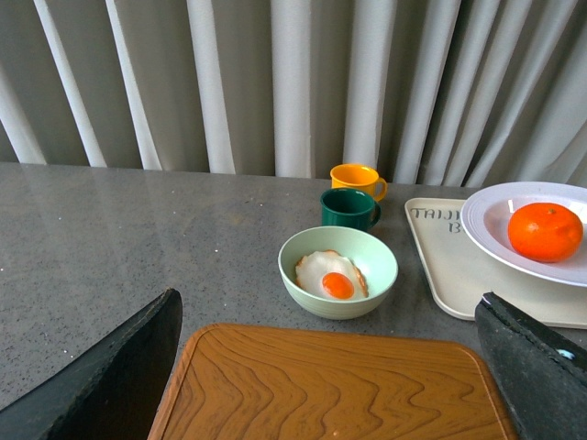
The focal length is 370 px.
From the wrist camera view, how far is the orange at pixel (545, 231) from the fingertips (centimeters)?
42.3
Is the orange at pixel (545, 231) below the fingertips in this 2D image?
no
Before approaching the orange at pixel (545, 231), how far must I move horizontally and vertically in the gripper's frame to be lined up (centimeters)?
28.2 right, then 14.6 down
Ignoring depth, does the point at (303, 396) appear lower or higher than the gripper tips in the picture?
lower
